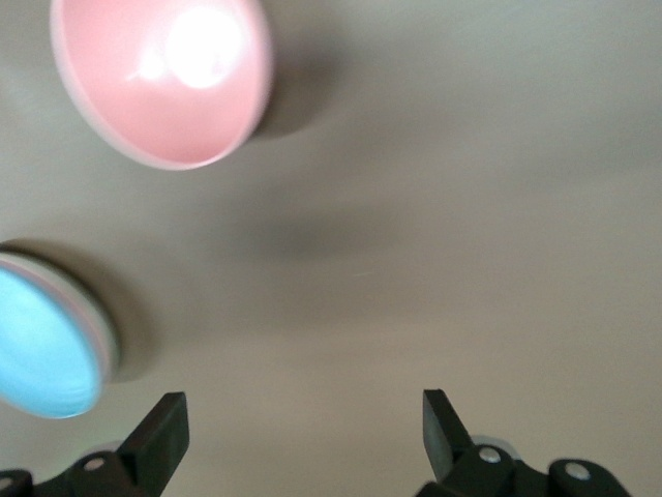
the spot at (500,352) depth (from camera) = 37 centimeters.
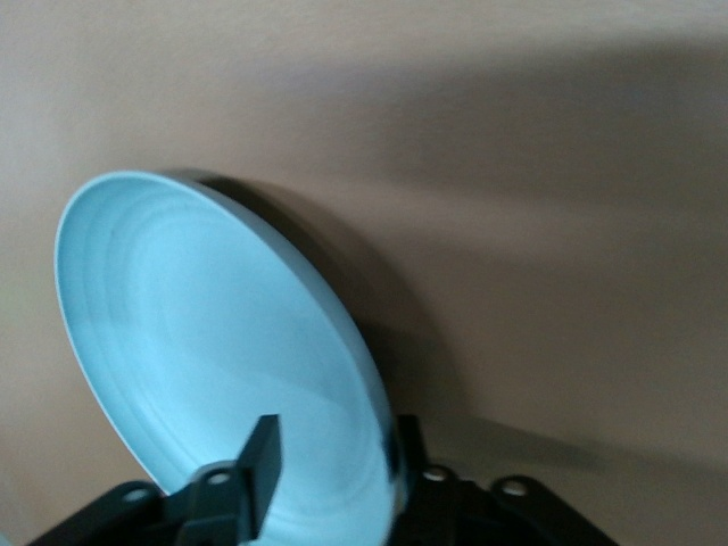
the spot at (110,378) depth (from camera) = 23 centimeters.
